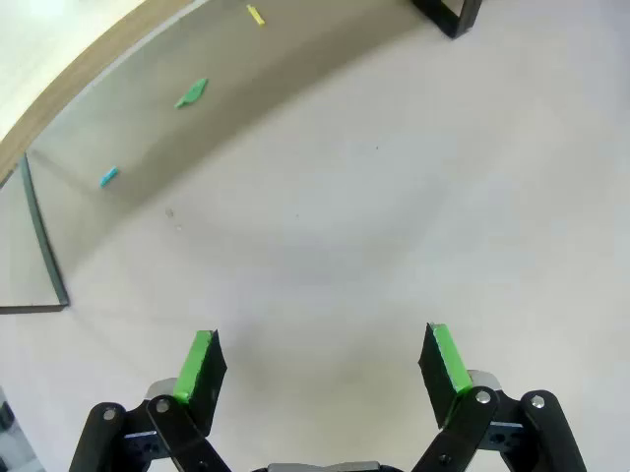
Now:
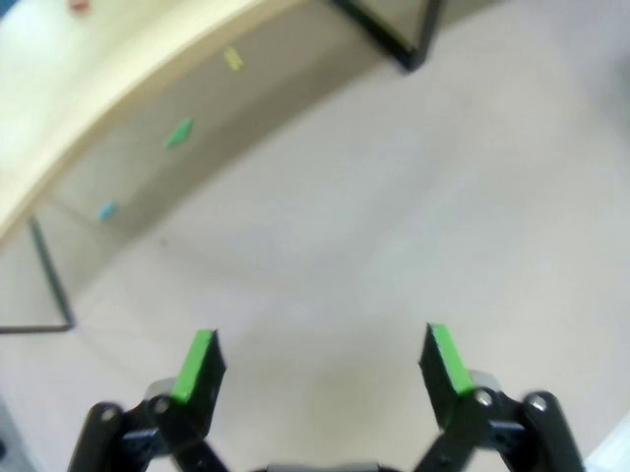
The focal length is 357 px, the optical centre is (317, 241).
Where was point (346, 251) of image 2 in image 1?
[379, 232]
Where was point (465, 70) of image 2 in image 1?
[513, 41]
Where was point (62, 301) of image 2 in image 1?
[59, 277]
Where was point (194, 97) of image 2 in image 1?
[211, 54]
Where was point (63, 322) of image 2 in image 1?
[59, 300]
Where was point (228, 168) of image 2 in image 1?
[247, 132]
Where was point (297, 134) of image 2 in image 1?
[327, 97]
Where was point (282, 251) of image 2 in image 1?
[304, 228]
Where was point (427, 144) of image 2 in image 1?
[473, 116]
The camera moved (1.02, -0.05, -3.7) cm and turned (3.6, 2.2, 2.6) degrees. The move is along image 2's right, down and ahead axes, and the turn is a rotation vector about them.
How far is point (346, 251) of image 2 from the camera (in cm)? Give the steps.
Same point in image 1: (379, 232)
Lens distortion: small
Corrected for the turn = (379, 232) rotated by (-3.6, -2.2, -2.6) degrees = (365, 252)
Disparity in x = 365 - 346 = 19 px
Pixels from centre = 365 - 317 = 48 px
Depth = (focal length * move right - pixels from centre * move ahead) / disparity = (357 * 1.02 - 48 * (-3.7)) / 19 = (364.14 - (-177.6)) / 19 = 541.74 / 19 = 28.5 cm
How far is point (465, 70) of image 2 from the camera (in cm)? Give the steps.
Same point in image 1: (513, 41)
Lens distortion: too large to triangulate
Depth ~ 29.1 cm
